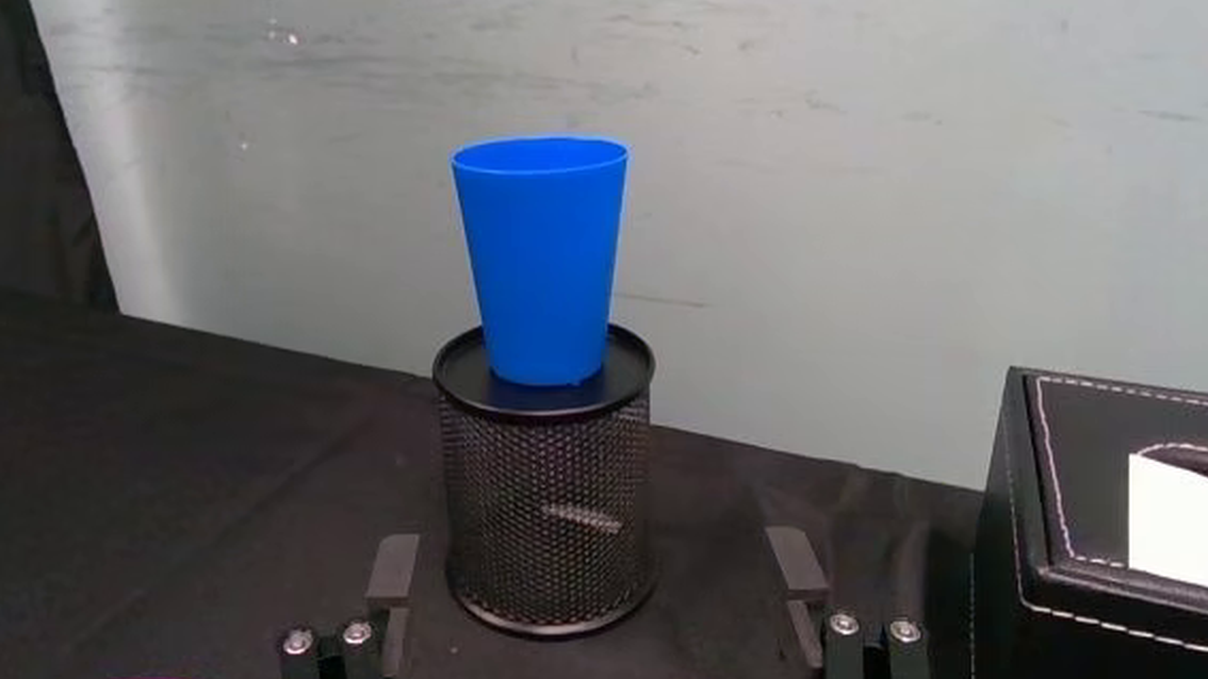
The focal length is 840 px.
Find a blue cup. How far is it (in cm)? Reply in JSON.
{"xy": [540, 196], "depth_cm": 27.1}
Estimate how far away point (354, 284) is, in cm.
91.7
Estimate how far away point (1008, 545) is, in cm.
24.0
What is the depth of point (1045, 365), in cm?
64.4
